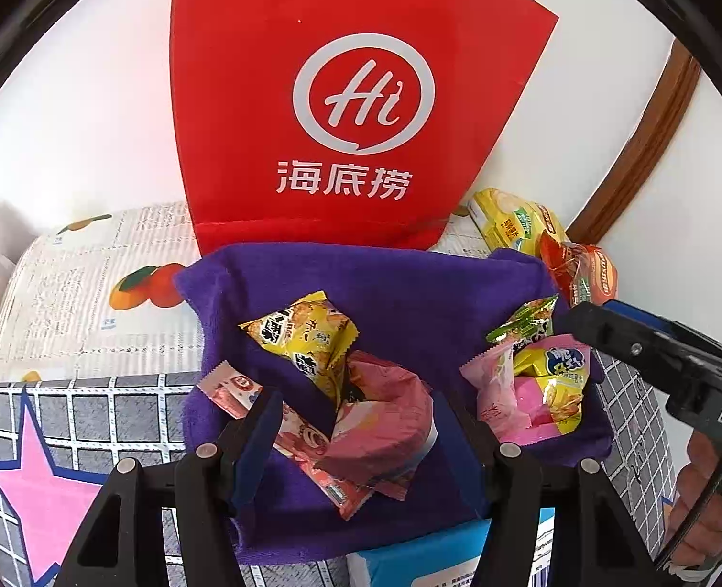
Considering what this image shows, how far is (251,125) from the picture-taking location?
145 mm

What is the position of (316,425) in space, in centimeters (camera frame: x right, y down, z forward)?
(-2.8, 8.4, 17.4)

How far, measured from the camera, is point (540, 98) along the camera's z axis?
0.272 metres

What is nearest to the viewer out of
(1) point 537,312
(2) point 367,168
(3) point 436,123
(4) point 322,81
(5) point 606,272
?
(4) point 322,81

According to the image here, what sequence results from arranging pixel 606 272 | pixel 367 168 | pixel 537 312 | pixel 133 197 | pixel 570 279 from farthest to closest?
pixel 606 272
pixel 570 279
pixel 133 197
pixel 537 312
pixel 367 168

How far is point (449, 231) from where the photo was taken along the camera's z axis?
0.350 metres

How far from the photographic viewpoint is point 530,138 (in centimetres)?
32.8

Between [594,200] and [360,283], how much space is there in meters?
0.581

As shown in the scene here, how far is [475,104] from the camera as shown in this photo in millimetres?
157

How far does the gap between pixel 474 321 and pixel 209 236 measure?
240 mm

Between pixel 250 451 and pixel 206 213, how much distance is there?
178mm

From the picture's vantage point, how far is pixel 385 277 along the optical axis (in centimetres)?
24.4

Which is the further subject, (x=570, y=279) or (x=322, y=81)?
(x=570, y=279)

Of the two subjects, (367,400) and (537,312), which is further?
(537,312)

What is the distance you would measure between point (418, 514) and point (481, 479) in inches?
4.98

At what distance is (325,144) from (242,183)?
6.2cm

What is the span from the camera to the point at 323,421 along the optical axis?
176 mm

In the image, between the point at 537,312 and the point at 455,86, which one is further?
the point at 537,312

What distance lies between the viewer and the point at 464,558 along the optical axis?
94 millimetres

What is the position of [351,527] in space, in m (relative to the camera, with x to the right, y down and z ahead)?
(-0.005, 0.136, 0.132)

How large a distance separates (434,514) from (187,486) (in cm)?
16.2

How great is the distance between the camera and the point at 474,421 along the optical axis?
0.278 ft

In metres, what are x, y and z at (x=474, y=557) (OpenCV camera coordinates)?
(0.058, 0.130, 0.094)
